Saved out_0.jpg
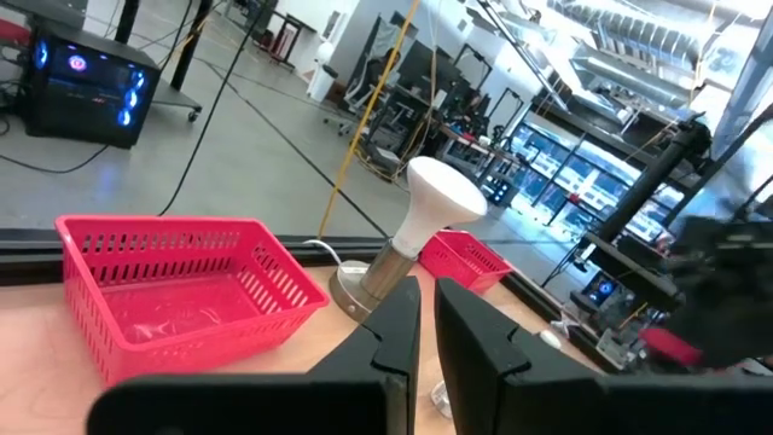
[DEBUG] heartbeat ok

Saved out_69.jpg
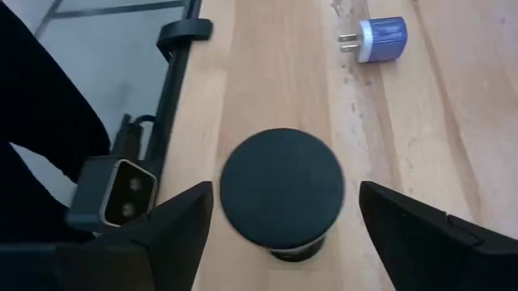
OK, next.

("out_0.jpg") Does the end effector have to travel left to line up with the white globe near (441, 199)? No
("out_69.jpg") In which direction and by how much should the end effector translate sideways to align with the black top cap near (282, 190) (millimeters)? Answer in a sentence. Measured sideways from the fingers, the position of the black top cap near (282, 190) is 3 millimeters to the left.
